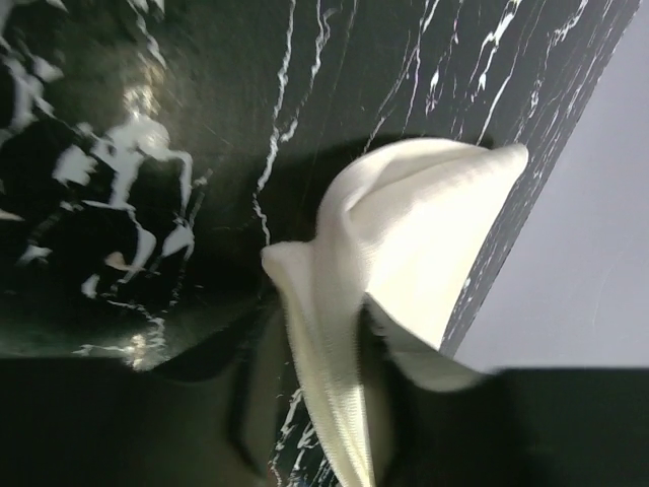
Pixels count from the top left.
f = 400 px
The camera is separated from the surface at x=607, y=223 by 54 cm.
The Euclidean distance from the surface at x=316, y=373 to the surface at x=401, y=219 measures 7 cm.
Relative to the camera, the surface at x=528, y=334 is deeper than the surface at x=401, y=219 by 48 cm.
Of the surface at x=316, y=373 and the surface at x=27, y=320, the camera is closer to the surface at x=27, y=320.
